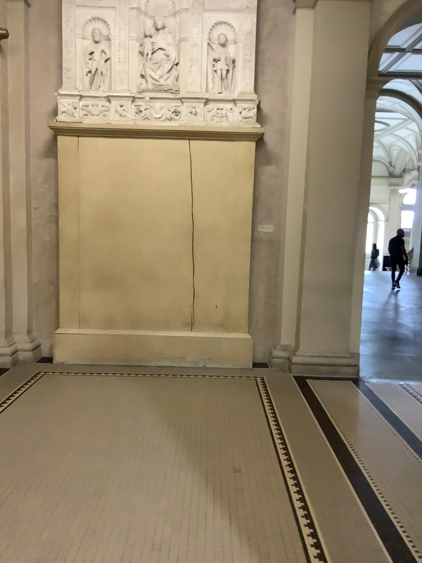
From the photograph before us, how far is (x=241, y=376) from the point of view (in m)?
4.93

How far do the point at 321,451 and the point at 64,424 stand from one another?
6.42 ft

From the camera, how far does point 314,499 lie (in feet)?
8.96

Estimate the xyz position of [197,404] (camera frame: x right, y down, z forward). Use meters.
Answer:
(-0.11, 1.14, 4.12)

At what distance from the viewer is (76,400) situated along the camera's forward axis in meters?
4.13

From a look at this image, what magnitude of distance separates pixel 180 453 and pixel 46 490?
912mm

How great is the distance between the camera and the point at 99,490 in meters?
2.77

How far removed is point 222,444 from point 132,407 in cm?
99

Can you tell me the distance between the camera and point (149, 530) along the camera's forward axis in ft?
8.00

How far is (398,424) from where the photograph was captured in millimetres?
3775

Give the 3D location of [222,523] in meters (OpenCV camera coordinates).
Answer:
(0.06, 1.33, 2.50)

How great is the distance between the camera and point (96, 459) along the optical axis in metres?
3.12

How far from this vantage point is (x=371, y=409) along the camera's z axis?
4121mm

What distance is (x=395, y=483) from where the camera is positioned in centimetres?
292

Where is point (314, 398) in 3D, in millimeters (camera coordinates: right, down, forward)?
(971, 1143, 4348)
